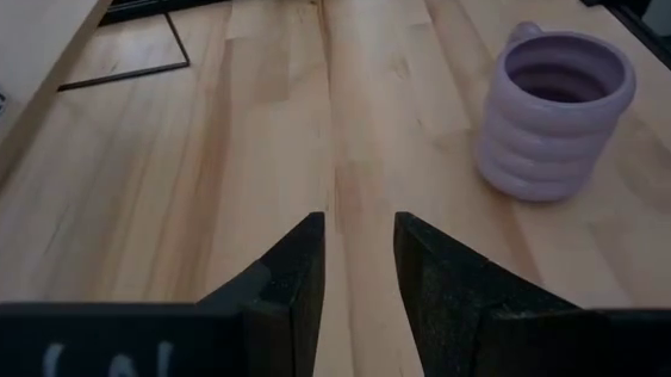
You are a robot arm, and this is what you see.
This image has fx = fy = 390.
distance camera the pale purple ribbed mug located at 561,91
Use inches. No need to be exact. 11
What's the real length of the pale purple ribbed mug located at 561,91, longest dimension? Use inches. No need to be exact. 5
